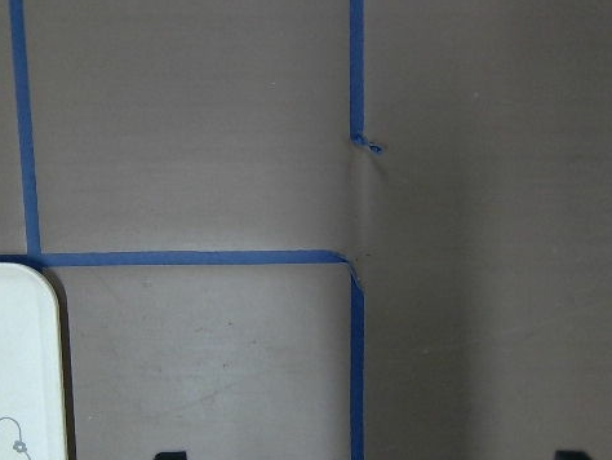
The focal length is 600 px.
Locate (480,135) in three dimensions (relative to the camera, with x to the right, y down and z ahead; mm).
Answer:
(127, -69, 433)

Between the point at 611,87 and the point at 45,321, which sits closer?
the point at 611,87

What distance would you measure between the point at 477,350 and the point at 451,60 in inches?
8.51

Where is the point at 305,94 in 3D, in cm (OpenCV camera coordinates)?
(0.0, -9.7, 43.5)

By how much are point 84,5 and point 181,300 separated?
0.222m

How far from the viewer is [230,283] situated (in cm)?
45.1

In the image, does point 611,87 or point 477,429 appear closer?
point 611,87

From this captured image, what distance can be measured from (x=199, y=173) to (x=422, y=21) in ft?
0.636

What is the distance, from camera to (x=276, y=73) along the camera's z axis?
43.4cm

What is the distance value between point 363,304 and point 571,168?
0.182m

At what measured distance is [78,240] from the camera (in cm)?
45.2

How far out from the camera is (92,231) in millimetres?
451

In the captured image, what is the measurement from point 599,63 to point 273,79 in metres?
0.235

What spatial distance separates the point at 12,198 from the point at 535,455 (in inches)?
17.43

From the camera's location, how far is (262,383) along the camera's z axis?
1.504 ft

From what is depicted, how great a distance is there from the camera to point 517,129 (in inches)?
17.00

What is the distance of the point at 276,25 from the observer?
1.414 ft

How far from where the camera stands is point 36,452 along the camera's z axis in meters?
0.468

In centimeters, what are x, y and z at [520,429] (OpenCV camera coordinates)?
(16.7, 15.5, 45.5)

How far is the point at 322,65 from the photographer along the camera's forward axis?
432 millimetres
